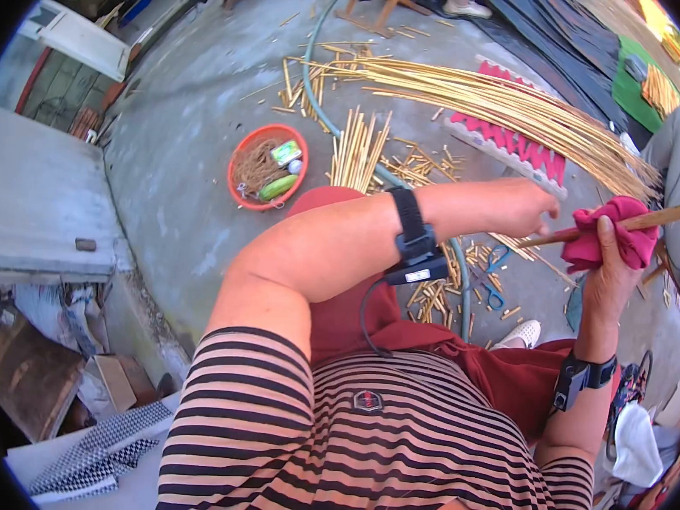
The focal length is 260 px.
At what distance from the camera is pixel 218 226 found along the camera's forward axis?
0.869 m

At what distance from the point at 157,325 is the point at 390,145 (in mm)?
1106

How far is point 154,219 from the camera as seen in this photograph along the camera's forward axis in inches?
39.03

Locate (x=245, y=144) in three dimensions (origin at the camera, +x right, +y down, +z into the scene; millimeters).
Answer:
(-303, -349, 742)

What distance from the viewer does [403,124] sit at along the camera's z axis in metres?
0.728

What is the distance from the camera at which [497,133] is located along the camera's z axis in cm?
39.3

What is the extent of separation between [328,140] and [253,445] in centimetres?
80.7

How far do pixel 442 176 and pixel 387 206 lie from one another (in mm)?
545

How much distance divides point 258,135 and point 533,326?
1015 millimetres

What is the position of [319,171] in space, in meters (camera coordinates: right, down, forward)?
(-0.065, -0.254, 0.773)

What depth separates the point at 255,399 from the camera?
0.463ft

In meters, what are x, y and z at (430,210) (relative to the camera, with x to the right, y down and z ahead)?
(0.077, -0.038, 0.212)

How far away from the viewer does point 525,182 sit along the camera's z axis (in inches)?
8.72

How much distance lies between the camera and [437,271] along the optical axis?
26.3cm

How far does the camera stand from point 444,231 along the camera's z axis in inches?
8.55

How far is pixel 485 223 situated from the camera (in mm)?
209

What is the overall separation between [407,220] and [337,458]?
0.195 metres
